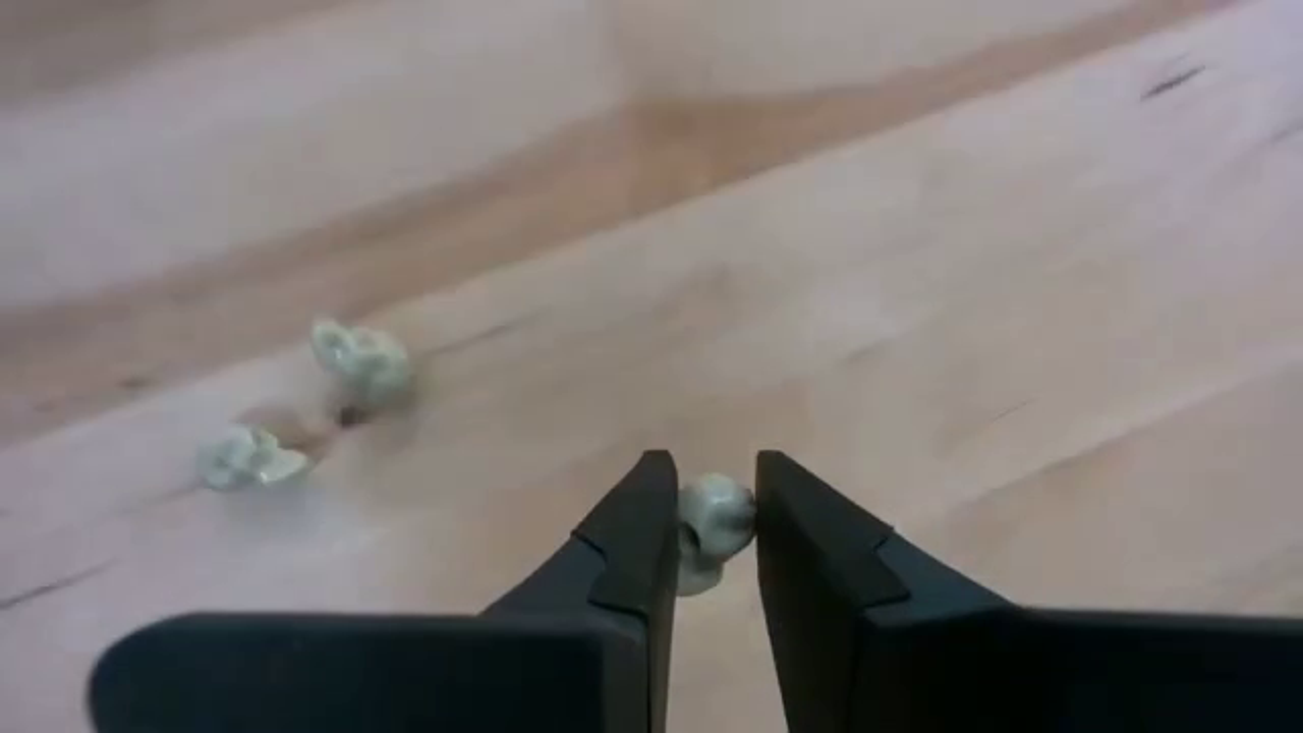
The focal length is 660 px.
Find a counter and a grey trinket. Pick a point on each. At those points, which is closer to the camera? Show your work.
Counter: pixel (978, 286), depth ≈ 14.6 cm
Grey trinket: pixel (711, 516), depth ≈ 9.7 cm
Compare the depths: 9.7 < 14.6
Answer: grey trinket
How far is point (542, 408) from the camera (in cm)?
13.5
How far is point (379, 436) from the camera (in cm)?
13.1
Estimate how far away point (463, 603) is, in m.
0.137
